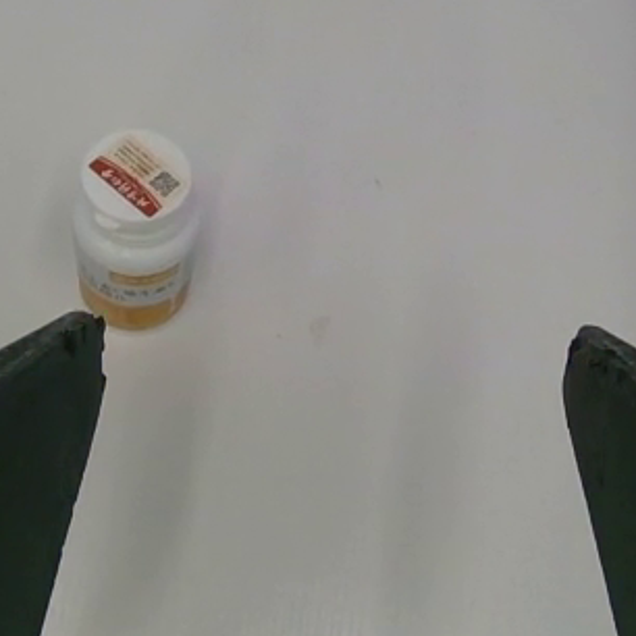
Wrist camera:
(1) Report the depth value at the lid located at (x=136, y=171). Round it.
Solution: The lid located at (x=136, y=171) sits about 29 cm away.
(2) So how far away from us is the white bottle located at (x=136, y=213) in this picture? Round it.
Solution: I'd estimate 28 cm.
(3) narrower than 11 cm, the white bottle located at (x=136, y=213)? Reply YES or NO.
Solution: YES
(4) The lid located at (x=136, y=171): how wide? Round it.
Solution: Around 4 cm, I'd say.
